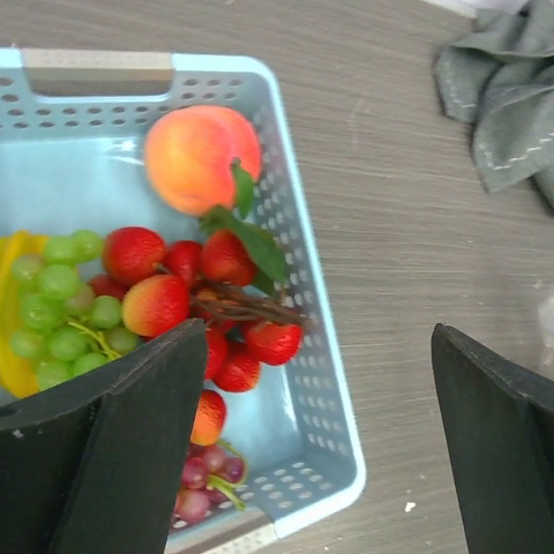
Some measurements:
<question>how much to nudge the hand left or right for the basket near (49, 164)</question>
<answer>190 millimetres to the left.</answer>
<question>What forward distance along the approach axis separates the fingertips from the basket?</question>
<answer>176 millimetres.</answer>
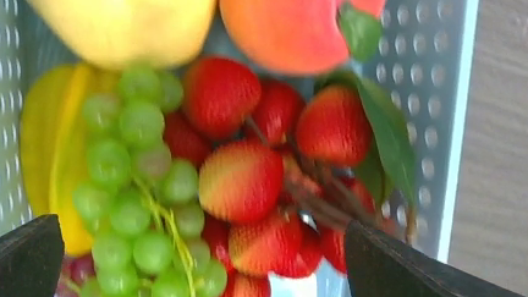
<question>how much to nudge the hand left or right for the strawberry near (240, 177)</question>
<answer>15 millimetres to the right.</answer>
<question>What forward distance along the approach axis separates the fingertips from the strawberry near (240, 177)?</question>
<answer>51 millimetres.</answer>
